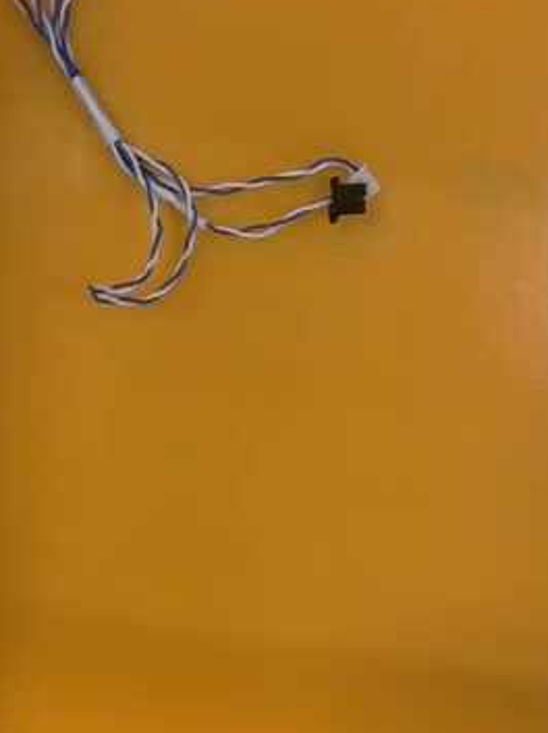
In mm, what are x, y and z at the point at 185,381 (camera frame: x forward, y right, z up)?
(245, -26, -5)

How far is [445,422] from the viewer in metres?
0.253

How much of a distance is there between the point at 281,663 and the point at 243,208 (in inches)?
5.62

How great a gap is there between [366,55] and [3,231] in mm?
114

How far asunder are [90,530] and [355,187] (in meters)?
0.129

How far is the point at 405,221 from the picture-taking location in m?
0.245

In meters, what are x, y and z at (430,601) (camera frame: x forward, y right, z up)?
(0.260, 0.051, -0.076)

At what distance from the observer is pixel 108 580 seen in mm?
251

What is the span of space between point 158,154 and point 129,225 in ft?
0.070

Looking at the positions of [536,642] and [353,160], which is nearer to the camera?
[353,160]

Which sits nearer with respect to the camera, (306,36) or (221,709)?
(306,36)

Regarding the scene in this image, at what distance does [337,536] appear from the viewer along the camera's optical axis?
0.255m

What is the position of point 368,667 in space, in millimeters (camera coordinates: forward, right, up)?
(261, 31, -99)

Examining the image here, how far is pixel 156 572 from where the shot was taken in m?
0.252

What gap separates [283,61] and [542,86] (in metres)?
0.076

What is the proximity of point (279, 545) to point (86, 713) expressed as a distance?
0.084 metres

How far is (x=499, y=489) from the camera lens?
0.841 feet

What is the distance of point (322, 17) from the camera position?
0.237 m

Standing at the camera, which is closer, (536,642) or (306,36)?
(306,36)

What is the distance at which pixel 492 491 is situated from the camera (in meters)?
0.256

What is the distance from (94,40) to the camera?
0.766ft
